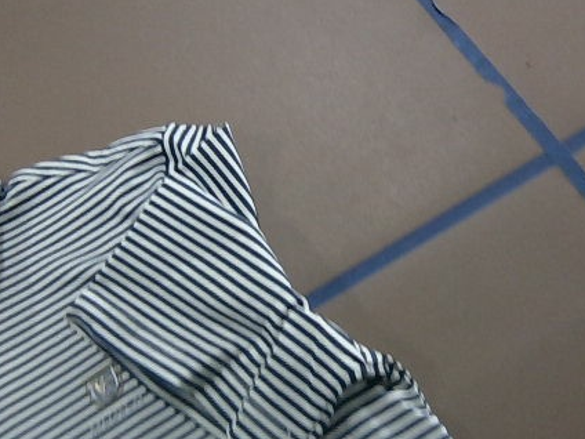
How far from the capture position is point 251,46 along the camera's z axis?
0.435 m

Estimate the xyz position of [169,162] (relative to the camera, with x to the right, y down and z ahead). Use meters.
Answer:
(-0.074, -0.034, 0.393)

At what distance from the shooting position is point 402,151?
0.374 metres

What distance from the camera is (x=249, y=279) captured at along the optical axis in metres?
0.342

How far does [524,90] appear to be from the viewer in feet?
1.218

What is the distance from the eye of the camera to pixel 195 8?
1.518 ft

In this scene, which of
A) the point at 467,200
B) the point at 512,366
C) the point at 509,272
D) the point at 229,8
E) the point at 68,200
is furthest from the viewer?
the point at 229,8

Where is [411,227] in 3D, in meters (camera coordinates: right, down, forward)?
(0.066, 0.004, 0.352)

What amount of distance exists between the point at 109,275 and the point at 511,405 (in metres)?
0.229

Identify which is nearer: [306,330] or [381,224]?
[306,330]

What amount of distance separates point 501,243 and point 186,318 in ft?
0.571

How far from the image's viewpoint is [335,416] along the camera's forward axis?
309 mm

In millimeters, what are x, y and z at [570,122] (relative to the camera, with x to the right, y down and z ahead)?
(157, -55, 356)

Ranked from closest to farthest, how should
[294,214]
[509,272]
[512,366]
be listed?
[512,366] < [509,272] < [294,214]

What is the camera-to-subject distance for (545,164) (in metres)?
0.348

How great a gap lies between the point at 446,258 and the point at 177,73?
0.224 meters

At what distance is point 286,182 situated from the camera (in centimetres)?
38.4

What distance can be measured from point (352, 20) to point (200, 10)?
111mm

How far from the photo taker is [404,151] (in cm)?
37.3

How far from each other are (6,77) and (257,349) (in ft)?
0.961

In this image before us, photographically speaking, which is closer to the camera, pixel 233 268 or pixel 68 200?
pixel 233 268

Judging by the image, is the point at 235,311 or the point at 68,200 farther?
the point at 68,200

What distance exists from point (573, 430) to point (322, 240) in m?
0.161
